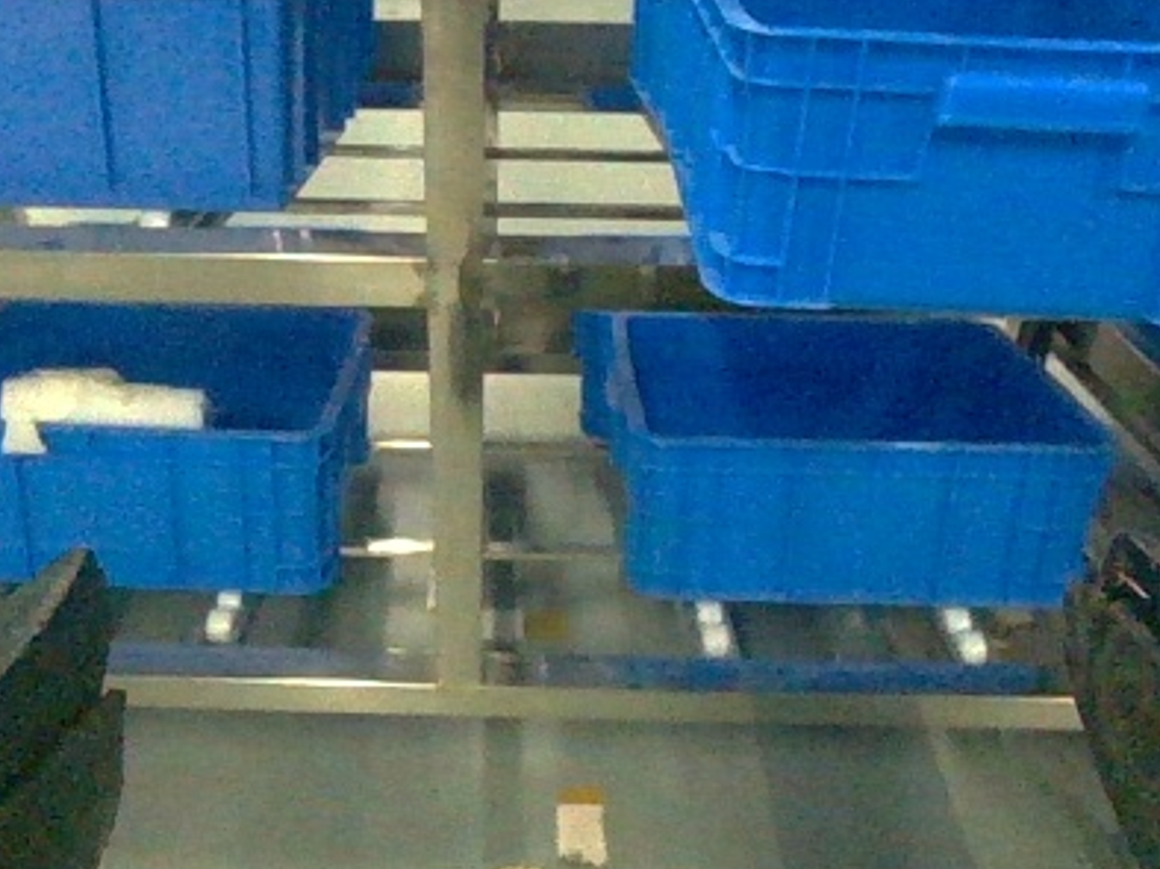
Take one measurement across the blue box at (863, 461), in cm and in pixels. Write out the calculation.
True size: about 43.1 cm
Edge pixels: (614, 456), (1108, 466)
Size in pixels = sqrt((1108 - 614)^2 + (466 - 456)^2) = 494 px
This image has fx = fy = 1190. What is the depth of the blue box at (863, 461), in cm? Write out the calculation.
Distance from the camera = focal length * true size / size in pixels = 1190 * 43.1 / 494 = 103.8 cm
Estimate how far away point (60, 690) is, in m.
0.088
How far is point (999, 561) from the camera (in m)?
1.076
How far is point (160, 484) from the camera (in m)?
1.044
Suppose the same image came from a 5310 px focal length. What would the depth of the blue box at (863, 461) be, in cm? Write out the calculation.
Distance from the camera = focal length * true size / size in pixels = 5310 * 43.1 / 494 = 463.3 cm
